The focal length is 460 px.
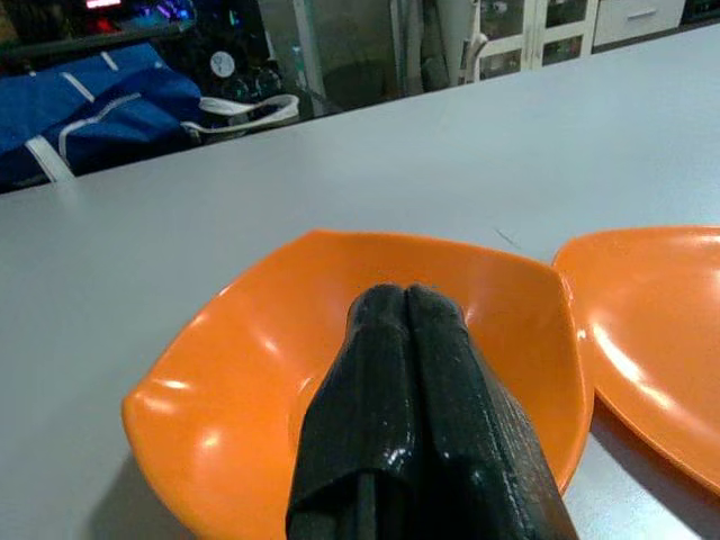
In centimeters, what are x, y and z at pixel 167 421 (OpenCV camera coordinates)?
(-8.1, 6.1, 18.8)

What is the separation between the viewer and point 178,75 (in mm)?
708

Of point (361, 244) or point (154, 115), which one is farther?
point (154, 115)

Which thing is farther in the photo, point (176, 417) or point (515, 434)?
point (176, 417)

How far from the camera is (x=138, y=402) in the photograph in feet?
0.61

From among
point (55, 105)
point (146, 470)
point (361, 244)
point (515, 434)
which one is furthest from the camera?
point (55, 105)

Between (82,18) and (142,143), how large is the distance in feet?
1.86

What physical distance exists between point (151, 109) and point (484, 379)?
29.41 inches

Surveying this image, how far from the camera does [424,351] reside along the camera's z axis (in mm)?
71

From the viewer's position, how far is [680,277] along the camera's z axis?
0.28 metres

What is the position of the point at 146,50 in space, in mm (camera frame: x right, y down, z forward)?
(-337, -345, 706)

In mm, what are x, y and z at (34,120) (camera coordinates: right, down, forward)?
(-431, -198, 594)

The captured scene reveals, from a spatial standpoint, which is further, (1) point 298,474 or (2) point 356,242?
(2) point 356,242

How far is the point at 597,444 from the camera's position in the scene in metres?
0.20

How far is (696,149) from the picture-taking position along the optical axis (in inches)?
17.10

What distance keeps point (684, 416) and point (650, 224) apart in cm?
18.0

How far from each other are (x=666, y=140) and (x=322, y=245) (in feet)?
1.29

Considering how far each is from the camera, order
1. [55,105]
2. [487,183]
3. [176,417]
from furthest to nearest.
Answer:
[55,105], [487,183], [176,417]

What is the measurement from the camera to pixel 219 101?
2.460 ft

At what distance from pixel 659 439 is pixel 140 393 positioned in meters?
0.22

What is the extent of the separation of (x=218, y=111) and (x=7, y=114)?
282 millimetres

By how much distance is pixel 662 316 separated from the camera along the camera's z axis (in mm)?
262

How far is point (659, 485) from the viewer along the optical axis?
0.613 feet
